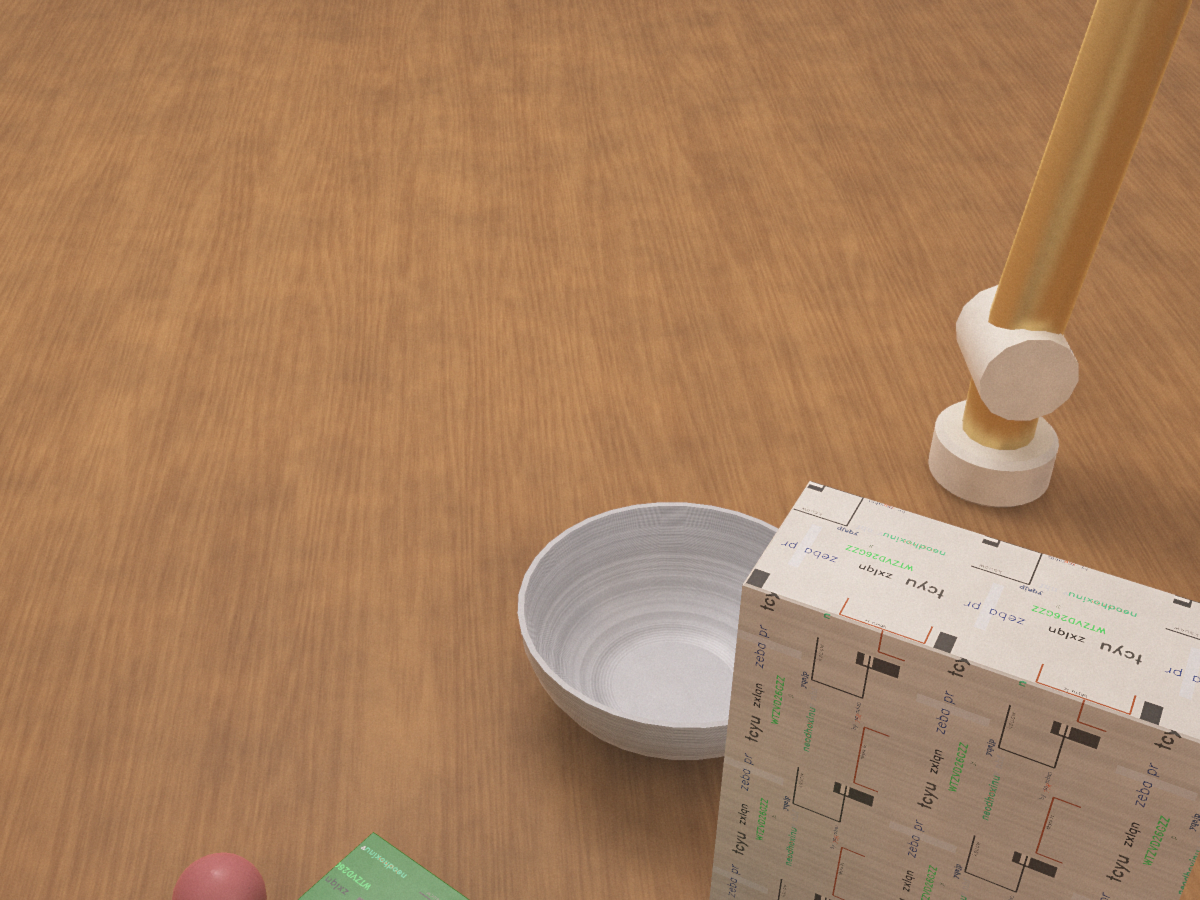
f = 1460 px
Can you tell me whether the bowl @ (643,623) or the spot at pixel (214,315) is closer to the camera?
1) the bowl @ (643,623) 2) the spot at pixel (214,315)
1

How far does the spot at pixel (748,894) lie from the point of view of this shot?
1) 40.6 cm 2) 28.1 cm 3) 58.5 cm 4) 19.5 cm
3

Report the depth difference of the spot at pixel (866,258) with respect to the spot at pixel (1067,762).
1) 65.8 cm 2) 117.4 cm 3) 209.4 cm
1

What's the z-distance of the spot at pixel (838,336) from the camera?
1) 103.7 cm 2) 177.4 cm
1

